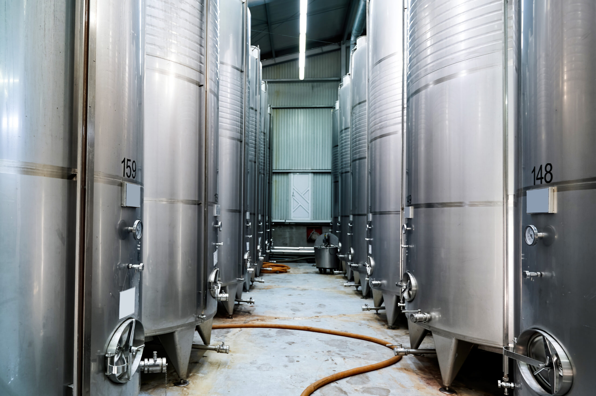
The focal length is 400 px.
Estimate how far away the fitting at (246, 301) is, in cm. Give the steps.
Endpoints: (234, 300), (254, 300)
True size: about 35.2 cm
Size in the image = 254 - 234 = 20 px
Depth = focal length * true size / size in the image = 400 * 35.2 / 20 = 704.0 cm
